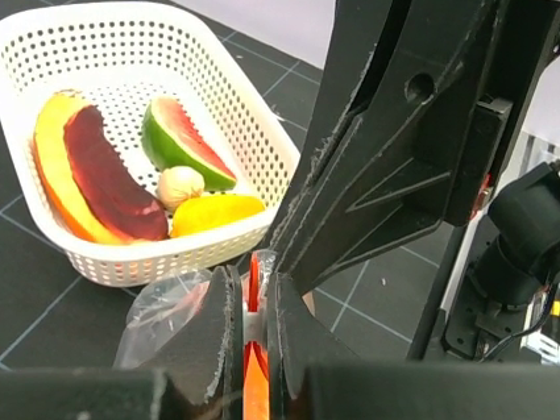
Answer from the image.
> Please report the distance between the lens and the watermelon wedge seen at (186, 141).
21.3 inches.
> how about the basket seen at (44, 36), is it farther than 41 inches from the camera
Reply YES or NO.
NO.
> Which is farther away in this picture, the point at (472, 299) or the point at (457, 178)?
The point at (472, 299).
